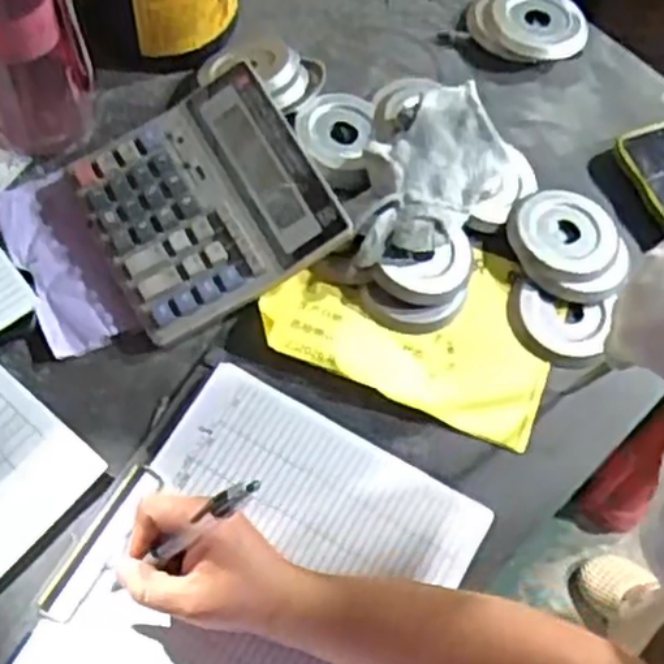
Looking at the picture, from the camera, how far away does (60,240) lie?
2.199 feet

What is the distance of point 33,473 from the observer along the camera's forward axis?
0.581m

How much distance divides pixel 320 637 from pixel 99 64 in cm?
51.0

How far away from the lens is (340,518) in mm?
576

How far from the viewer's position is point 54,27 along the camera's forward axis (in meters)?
0.615

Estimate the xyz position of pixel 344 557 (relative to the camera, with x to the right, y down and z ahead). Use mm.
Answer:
(8, 148, 566)

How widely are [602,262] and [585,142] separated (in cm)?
12.4

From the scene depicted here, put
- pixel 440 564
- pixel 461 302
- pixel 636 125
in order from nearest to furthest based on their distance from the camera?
1. pixel 440 564
2. pixel 461 302
3. pixel 636 125

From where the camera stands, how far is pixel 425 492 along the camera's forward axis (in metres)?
0.587

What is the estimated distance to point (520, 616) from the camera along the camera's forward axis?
0.500 metres

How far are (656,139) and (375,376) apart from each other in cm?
31.5

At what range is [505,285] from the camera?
0.675m

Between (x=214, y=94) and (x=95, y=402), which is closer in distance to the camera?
(x=95, y=402)

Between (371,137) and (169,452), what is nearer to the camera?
(169,452)

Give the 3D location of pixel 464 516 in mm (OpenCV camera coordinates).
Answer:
(88, 123, 584)

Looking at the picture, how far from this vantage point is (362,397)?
2.033 ft

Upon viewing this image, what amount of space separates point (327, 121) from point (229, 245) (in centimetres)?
13.2

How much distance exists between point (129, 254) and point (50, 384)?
0.111m

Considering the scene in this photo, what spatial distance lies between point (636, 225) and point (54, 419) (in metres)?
0.456

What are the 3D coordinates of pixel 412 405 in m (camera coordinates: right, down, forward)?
(0.056, 0.053, 0.625)

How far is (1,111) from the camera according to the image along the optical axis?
2.252 feet

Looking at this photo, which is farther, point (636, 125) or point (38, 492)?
point (636, 125)

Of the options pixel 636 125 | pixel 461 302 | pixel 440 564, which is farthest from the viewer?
pixel 636 125
